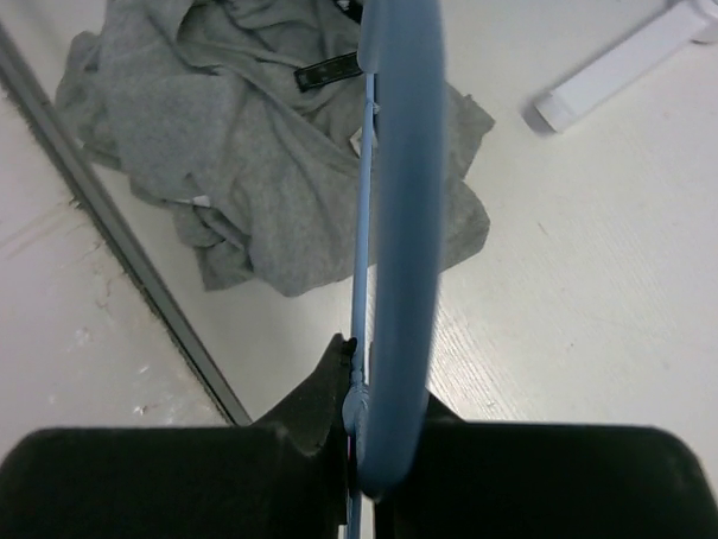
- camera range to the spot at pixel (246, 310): 35.3 cm.
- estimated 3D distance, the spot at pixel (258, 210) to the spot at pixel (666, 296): 32.6 cm.
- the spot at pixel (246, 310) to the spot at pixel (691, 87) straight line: 40.9 cm.
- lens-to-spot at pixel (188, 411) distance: 34.1 cm.
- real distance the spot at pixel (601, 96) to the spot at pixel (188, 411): 39.5 cm.
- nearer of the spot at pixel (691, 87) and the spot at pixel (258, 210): The spot at pixel (258, 210).
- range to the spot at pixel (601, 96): 36.0 cm.
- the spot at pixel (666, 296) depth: 37.0 cm.
